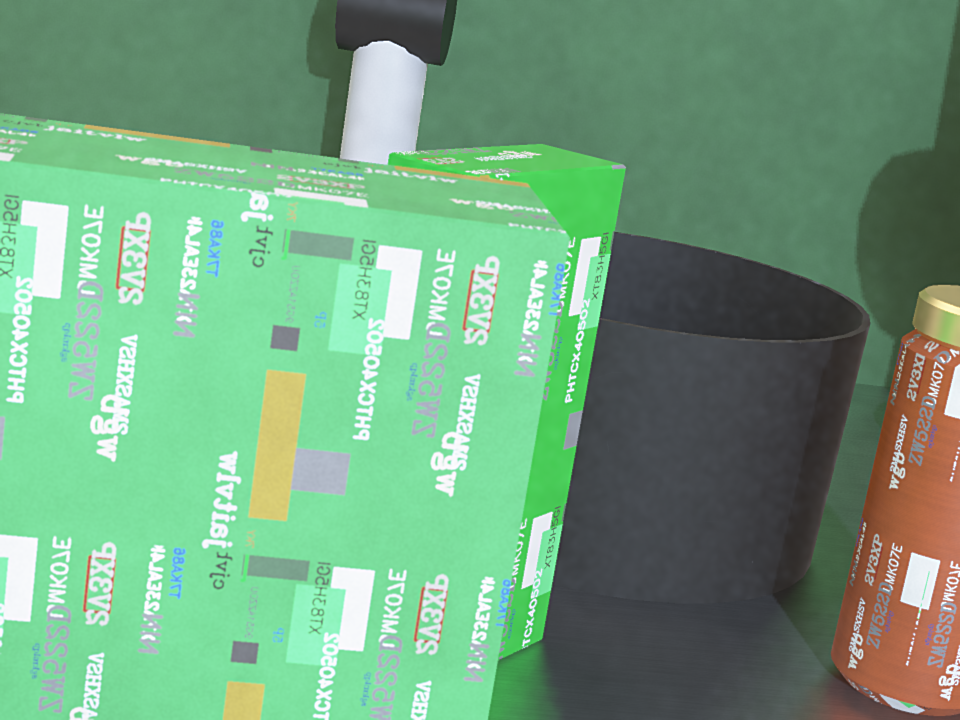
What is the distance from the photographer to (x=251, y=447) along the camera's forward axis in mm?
387

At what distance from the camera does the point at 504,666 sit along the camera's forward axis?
0.635 metres

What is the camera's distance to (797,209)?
1088 millimetres

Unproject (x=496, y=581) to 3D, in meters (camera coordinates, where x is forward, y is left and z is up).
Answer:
(0.403, -0.004, -0.051)

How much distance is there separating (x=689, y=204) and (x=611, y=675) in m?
0.494

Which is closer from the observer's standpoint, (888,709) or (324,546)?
(324,546)

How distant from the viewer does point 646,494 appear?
70.2 cm

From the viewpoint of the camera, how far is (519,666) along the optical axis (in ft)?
2.089

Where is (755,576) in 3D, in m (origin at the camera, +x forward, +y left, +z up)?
(0.733, -0.116, -0.091)

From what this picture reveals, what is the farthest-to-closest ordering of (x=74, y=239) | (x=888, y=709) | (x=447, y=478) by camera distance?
(x=888, y=709) → (x=447, y=478) → (x=74, y=239)

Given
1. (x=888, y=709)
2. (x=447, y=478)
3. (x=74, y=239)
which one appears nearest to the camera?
(x=74, y=239)

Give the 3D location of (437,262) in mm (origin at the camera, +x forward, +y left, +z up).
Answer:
(380, 9, 21)

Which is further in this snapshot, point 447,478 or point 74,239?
point 447,478

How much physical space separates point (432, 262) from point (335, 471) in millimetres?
53

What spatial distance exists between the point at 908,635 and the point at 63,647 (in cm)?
35.3

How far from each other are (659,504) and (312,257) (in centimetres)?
35.4

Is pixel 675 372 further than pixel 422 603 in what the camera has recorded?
Yes

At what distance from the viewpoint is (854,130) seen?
1078mm

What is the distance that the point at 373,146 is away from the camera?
94.8 cm

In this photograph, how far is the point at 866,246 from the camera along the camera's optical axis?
110.1cm

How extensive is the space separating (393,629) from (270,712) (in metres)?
0.035

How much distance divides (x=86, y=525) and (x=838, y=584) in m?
0.458

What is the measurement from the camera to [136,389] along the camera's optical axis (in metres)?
0.380
